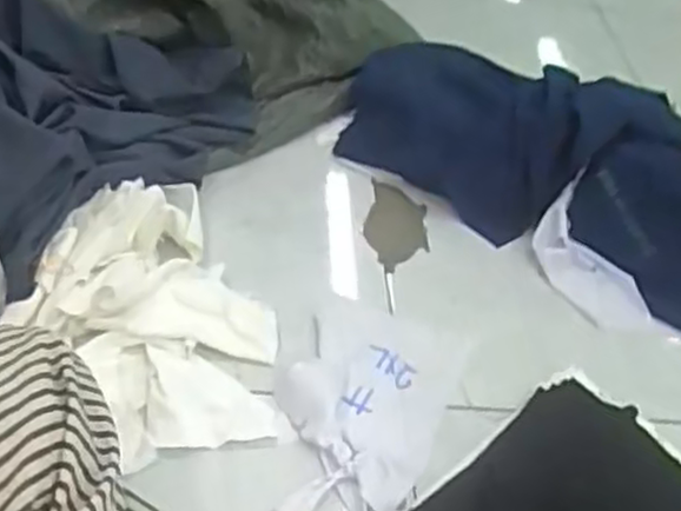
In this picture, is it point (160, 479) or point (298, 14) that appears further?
point (298, 14)

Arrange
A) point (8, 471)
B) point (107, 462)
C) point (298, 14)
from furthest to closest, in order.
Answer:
1. point (298, 14)
2. point (107, 462)
3. point (8, 471)

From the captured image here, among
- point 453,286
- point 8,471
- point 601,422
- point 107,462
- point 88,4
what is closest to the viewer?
point 8,471

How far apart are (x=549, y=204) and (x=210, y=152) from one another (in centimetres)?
34.8

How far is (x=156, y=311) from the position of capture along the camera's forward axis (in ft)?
2.277

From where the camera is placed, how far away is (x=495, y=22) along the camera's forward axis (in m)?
1.328

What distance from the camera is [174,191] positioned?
803mm

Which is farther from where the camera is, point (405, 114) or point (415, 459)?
point (405, 114)

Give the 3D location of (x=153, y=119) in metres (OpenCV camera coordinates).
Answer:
(-0.187, -0.136, 0.839)

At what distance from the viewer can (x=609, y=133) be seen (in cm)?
84.2

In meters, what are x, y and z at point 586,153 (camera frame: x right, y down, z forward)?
(0.245, -0.102, 0.846)

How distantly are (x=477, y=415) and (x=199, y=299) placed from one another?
0.252 metres

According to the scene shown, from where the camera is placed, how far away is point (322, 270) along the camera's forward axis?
79.5 centimetres

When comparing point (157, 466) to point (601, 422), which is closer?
point (157, 466)

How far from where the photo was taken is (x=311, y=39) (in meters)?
0.981

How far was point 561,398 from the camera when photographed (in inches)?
28.15

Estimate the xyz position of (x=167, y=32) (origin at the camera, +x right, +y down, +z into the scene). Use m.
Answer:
(-0.186, -0.240, 0.901)

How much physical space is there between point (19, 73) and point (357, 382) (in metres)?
0.429

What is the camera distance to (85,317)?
668 millimetres

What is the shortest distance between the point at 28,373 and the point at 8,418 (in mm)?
36

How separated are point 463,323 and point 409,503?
0.203 meters

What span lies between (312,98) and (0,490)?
0.640 metres

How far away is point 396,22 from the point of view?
1035mm
